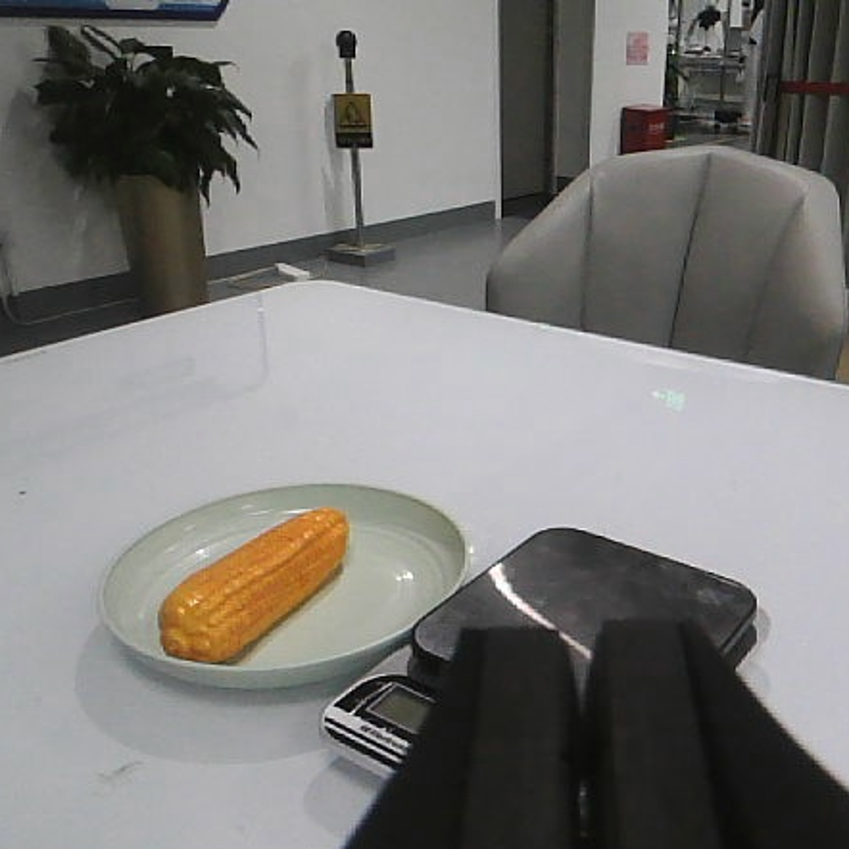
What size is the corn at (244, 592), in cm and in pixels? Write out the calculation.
True size ≈ 12.5 cm
Endpoints: (166, 651), (344, 517)
Size in the image = √((344 - 166)² + (651 - 517)²) = 223 px
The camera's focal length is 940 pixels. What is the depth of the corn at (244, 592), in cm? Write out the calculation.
Distance from the camera = focal length × true size / size in the image = 940 × 12.5 / 223 = 52.7 cm
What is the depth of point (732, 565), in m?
0.593
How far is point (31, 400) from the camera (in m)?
0.831
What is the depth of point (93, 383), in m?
0.873
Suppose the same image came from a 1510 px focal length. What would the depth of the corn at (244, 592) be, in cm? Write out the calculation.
Distance from the camera = focal length × true size / size in the image = 1510 × 12.5 / 223 = 84.6 cm
